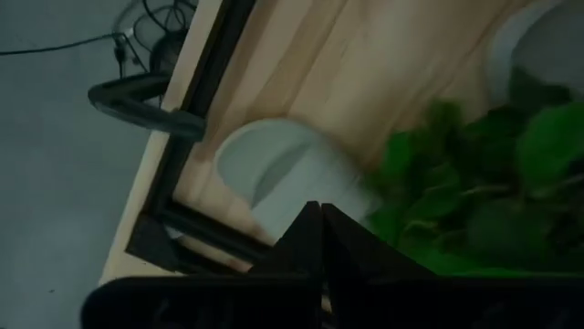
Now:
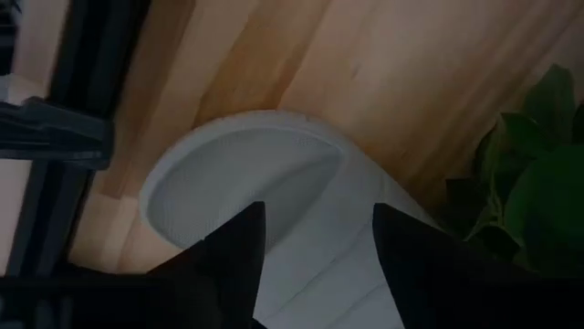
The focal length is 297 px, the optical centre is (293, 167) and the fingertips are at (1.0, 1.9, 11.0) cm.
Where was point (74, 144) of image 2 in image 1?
[188, 128]
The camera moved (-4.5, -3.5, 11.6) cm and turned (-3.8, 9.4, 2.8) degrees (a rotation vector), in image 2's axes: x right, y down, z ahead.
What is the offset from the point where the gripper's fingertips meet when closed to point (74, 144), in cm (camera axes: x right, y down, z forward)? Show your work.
Match in image 1: (188, 128)
Lens distortion: small
With the camera's turn undone = (188, 128) rotated by (3.8, -9.4, -2.8) degrees = (125, 111)
Shift in x = 125 − 74 = 51 px
Pixels from centre = 125 − 293 = -168 px
Depth = (focal length × move right − pixels from centre × move ahead) ÷ shift = (297 × (-4.5) − (-168) × 11.6) ÷ 51 = (-1336.5 − (-1948.8)) ÷ 51 = 612.3 ÷ 51 = 12.0 cm
Right of the camera ≈ -9.0 cm
Down from the camera ≈ -0.9 cm
Offset = (right, down, depth) − fingertips = (-9.0, -0.9, 12.0) − (1.0, 1.9, 11.0) = (-10.0, -2.8, 1.0) cm
Would the fingertips close on that exact spot? no
